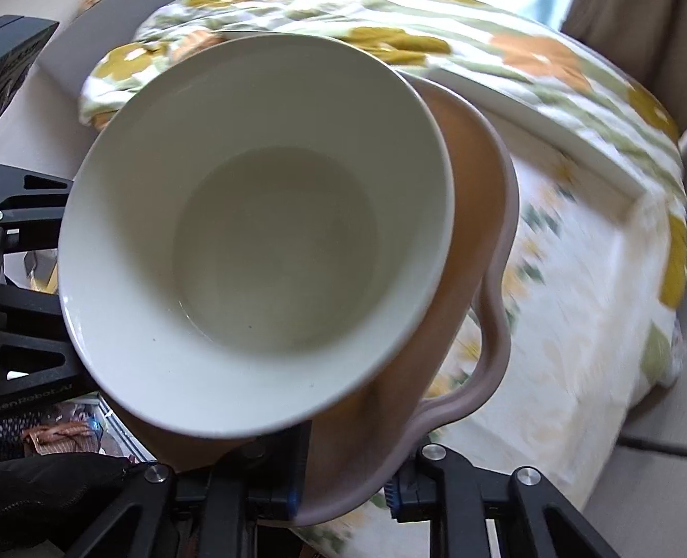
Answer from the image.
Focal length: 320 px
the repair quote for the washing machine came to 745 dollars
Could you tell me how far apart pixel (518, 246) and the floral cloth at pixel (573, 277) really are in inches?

2.2

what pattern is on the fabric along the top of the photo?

big flowers and stripes

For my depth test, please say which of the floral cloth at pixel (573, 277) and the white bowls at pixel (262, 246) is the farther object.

floral cloth

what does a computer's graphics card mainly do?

it handles drawing the images and video that show up on the screen.

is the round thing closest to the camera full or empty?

it looks empty

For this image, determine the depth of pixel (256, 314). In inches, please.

4.4

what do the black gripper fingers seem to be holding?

stacked dishes, a white bowl over a pinkish one

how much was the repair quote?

745 dollars

